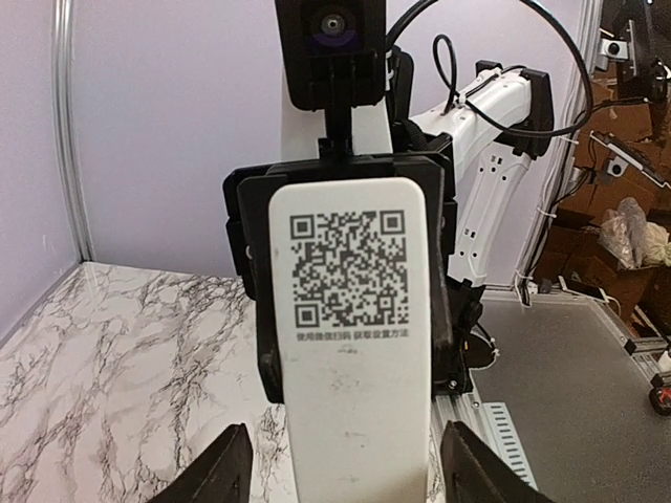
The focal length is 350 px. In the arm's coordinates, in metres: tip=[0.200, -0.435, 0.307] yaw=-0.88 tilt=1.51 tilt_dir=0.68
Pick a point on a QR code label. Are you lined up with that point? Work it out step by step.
QR code label: pixel (350, 256)
Where the gripper would land if it went straight down: (345, 442)
Offset right in the picture ≈ -0.004 m
Offset up in the picture ≈ 0.008 m
Picture right, in the arm's axes = (cos(yaw), sin(yaw)) = (cos(-0.88), sin(-0.88)) = (0.637, -0.771)
Picture up, in the arm's axes = (-sin(yaw), cos(yaw)) = (0.771, 0.637)
Move = offset right × picture right + offset up × picture up = -0.004 × (0.637, -0.771) + 0.008 × (0.771, 0.637) = (0.004, 0.008) m
Target = tip + move = (0.200, -0.435) + (0.004, 0.008) = (0.204, -0.427) m
Distance to move = √(0.004² + 0.008²) = 0.009 m
Lined up (within 0.02 m)? 0.009 < 0.02, so yes
